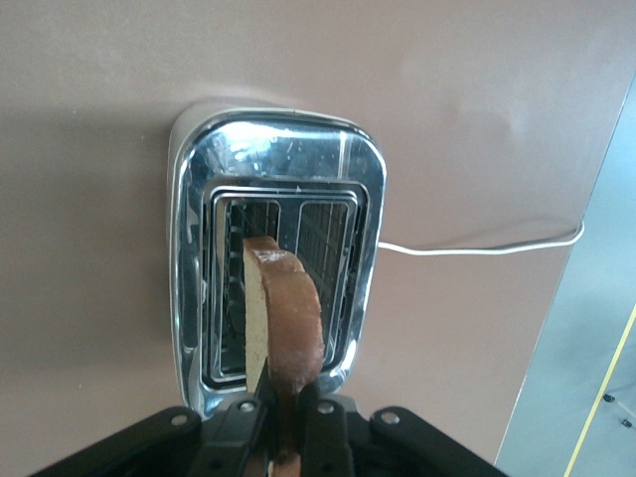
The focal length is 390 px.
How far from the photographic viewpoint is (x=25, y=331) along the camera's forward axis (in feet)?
1.318

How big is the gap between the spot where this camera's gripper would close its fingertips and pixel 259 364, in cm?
3.5

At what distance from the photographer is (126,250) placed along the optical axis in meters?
0.411

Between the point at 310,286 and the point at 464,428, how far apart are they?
0.780 m

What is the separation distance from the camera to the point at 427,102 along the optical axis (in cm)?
48.2

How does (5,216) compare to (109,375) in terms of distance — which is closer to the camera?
(5,216)

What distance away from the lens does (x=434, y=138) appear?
0.504 m

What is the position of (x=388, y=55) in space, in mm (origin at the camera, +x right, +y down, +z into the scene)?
(78, -213, 441)

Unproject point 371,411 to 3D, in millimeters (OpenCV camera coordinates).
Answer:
(86, 291, 648)

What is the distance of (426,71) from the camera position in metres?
0.466

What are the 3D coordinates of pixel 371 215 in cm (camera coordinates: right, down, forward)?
(3.8, -1.9, 29.3)

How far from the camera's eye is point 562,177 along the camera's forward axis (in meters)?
0.618

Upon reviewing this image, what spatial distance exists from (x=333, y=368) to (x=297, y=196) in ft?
0.522

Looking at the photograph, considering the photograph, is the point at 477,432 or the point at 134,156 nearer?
the point at 134,156

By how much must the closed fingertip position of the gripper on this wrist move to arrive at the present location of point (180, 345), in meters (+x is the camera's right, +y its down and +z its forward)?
(-0.091, 0.017, 0.116)

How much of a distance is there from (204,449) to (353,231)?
219mm

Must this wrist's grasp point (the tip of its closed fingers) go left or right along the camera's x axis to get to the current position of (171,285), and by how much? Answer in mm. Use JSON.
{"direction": "left", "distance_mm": 93}

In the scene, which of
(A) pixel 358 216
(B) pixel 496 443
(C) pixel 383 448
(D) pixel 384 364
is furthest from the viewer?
(B) pixel 496 443

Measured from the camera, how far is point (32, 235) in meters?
0.373

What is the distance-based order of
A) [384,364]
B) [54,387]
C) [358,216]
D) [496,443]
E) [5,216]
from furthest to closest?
1. [496,443]
2. [384,364]
3. [54,387]
4. [5,216]
5. [358,216]

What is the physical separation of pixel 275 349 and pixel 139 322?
0.373 meters

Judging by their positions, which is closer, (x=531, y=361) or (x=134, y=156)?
(x=134, y=156)

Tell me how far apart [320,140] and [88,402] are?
0.430 m

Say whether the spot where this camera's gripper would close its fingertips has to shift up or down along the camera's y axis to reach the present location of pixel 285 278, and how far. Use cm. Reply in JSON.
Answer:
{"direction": "up", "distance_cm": 4.5}

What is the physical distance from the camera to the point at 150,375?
18.61 inches

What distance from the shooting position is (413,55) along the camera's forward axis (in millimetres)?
453

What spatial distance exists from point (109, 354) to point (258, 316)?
1.161 feet
